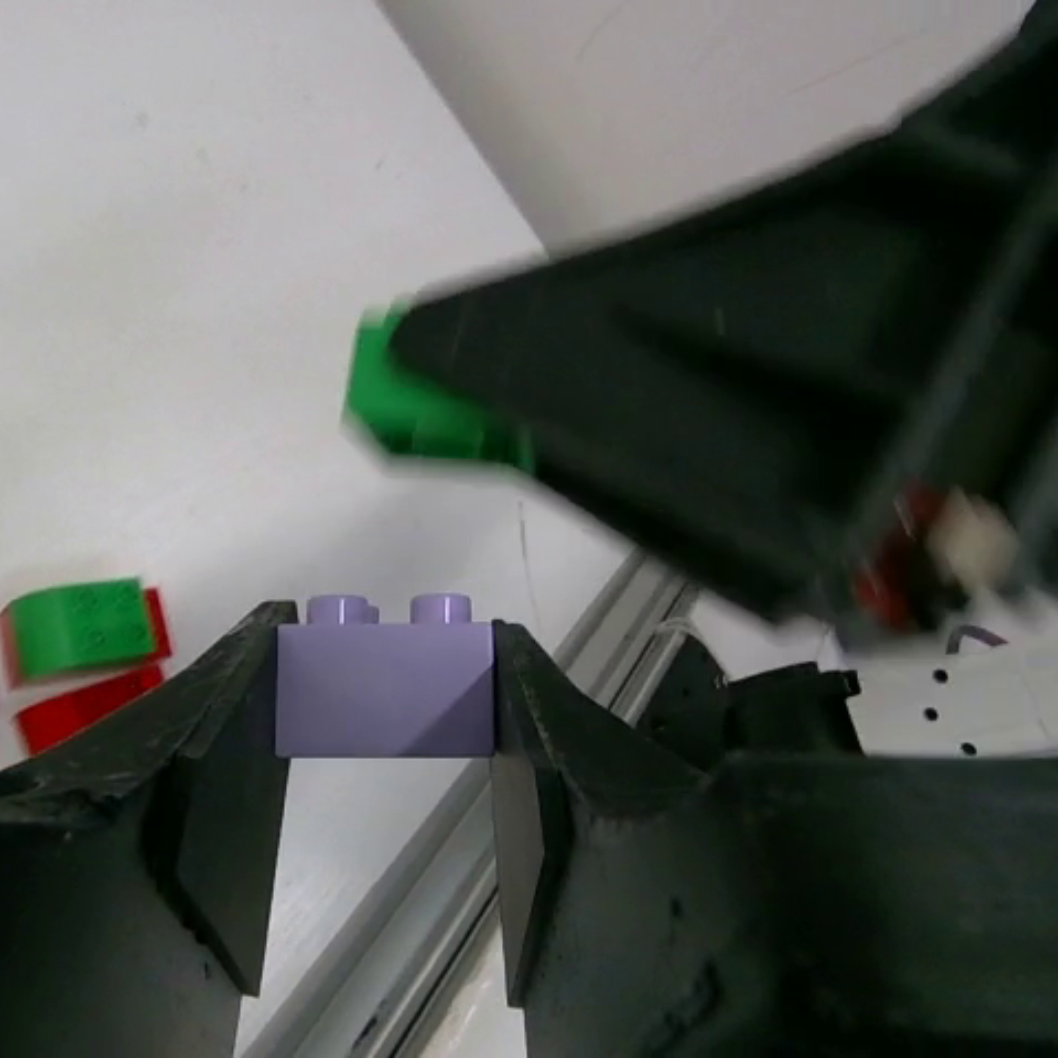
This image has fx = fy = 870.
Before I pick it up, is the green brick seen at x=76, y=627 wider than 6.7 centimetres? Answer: no
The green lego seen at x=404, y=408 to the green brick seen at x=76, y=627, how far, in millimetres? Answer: approx. 231 millimetres
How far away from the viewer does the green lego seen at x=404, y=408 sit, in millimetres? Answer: approx. 149 millimetres
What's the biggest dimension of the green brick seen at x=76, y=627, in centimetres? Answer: approx. 5.1 centimetres
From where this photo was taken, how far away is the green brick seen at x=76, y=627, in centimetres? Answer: approx. 33.1 centimetres
